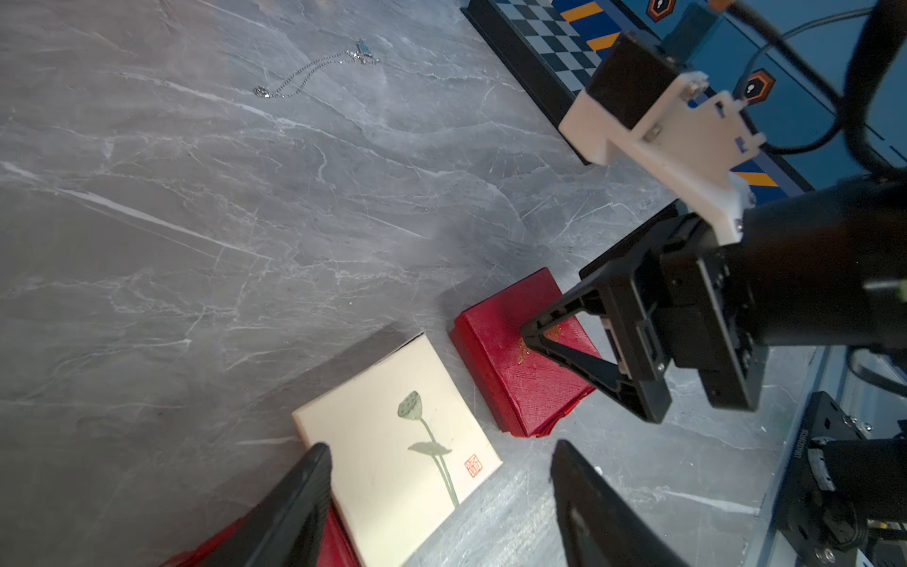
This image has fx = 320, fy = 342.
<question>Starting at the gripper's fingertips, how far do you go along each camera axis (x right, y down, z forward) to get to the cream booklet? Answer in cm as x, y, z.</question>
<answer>-1.7, 4.2, 8.1</answer>
